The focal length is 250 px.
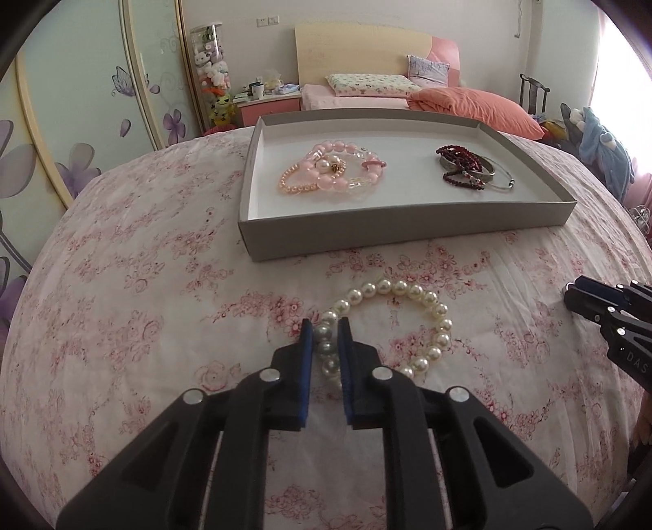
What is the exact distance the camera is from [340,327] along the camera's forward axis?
0.113m

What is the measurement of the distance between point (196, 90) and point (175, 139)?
607 mm

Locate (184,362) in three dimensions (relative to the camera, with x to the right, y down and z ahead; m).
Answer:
(-0.077, 0.053, 0.116)

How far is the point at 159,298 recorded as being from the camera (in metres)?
0.141

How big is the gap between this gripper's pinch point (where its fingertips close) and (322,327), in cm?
0.6

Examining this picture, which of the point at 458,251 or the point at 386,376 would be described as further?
the point at 458,251

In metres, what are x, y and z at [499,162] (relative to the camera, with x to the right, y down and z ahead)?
(0.232, -0.137, 0.252)

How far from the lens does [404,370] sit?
11.1cm

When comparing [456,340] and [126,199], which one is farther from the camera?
[126,199]

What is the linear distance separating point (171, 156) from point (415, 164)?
328 mm

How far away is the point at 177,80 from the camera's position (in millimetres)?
1183

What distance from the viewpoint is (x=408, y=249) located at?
162 millimetres

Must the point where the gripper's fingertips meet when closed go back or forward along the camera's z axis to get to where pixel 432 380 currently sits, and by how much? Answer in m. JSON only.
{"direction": "back", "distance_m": 0.022}

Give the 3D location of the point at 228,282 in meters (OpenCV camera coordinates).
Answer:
(-0.061, 0.010, 0.150)

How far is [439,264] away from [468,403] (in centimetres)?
10.8

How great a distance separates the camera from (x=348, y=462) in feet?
0.283

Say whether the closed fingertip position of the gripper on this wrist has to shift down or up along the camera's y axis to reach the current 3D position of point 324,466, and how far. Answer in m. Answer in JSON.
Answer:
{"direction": "down", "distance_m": 0.054}

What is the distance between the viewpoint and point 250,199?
6.16 inches

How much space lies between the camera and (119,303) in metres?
0.138

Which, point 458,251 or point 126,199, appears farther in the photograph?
point 126,199

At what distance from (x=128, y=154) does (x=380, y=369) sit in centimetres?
134.1

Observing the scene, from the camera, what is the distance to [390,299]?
0.458ft

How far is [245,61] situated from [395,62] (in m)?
1.223

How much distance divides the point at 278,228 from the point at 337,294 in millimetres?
50

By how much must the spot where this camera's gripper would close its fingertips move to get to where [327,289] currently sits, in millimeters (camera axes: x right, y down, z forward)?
(2, -21, 14)

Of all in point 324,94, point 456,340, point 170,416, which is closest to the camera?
point 170,416

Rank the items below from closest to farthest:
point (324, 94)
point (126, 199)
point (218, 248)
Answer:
point (218, 248)
point (126, 199)
point (324, 94)
